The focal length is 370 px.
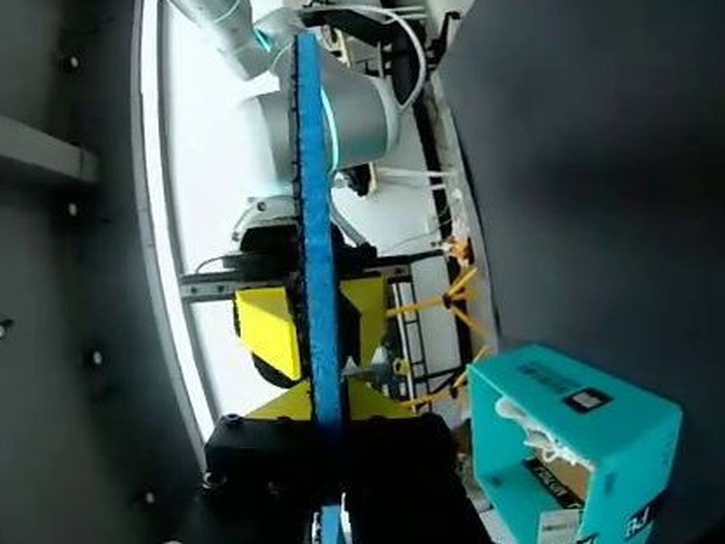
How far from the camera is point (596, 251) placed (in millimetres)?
451

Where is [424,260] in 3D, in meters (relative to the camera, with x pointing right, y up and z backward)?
(0.547, 0.095, -3.228)

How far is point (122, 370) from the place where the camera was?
2682 millimetres

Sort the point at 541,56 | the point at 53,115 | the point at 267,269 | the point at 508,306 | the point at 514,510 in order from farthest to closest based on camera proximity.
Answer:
the point at 53,115
the point at 508,306
the point at 514,510
the point at 541,56
the point at 267,269

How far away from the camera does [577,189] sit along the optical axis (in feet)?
1.522

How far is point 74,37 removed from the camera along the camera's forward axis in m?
2.191

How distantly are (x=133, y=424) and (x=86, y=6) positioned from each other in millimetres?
4331

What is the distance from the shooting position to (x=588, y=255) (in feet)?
1.555

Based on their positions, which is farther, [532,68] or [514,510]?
[514,510]

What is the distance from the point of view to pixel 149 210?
2.654 metres

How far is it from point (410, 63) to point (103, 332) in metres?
3.217

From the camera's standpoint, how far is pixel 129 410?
2707mm

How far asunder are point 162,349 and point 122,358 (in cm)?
44.8

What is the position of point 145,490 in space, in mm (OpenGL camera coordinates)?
(-2018, -2190, -2644)

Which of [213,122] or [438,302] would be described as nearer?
[438,302]

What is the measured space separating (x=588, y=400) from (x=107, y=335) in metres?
3.388

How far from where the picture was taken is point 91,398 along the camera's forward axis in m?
2.303

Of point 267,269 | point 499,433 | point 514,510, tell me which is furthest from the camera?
point 499,433

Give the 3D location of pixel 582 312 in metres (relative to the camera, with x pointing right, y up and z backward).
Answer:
(0.350, -0.071, -0.508)

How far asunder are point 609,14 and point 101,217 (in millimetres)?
3424

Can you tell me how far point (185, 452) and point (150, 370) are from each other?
33.43 inches

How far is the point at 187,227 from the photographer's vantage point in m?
3.086

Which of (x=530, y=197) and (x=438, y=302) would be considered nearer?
(x=530, y=197)
